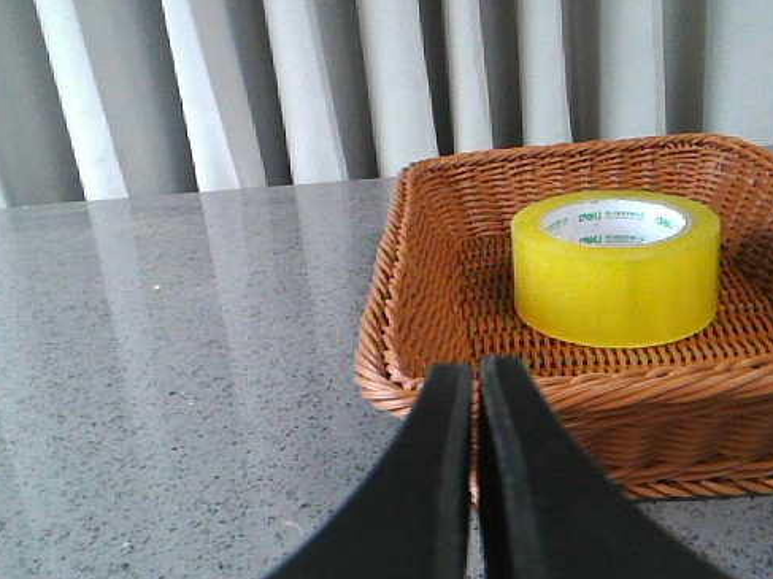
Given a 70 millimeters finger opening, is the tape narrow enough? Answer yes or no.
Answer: No
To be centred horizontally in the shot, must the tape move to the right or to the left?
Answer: Left
